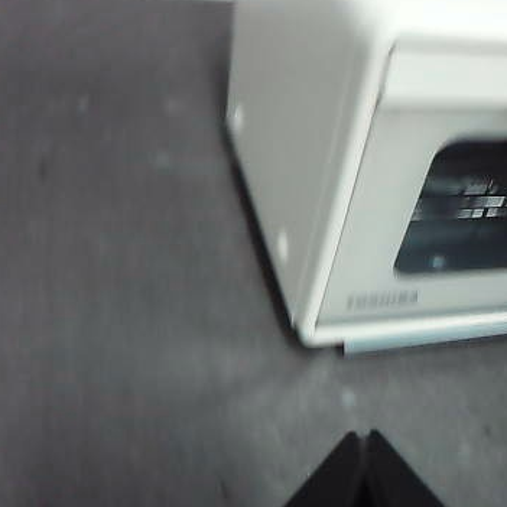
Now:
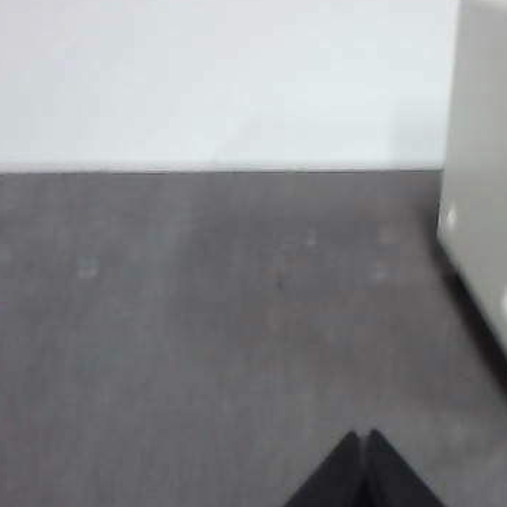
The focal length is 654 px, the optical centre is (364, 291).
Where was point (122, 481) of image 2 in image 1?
out of view
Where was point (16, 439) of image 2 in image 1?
out of view
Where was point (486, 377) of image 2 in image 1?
[262, 299]
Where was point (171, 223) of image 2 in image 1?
out of view
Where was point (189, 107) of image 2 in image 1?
out of view
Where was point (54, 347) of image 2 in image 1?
out of view
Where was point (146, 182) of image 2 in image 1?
out of view
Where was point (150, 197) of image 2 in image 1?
out of view
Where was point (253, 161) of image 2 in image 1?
out of view
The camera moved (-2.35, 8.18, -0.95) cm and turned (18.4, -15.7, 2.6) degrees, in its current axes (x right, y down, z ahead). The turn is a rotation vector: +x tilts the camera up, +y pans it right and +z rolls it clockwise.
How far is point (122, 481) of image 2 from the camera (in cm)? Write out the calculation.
Match in image 1: out of view, so can't triangulate
Estimated depth ≈ 30.9 cm
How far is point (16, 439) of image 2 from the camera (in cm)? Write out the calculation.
Match in image 1: out of view, so can't triangulate
Estimated depth ≈ 33.2 cm
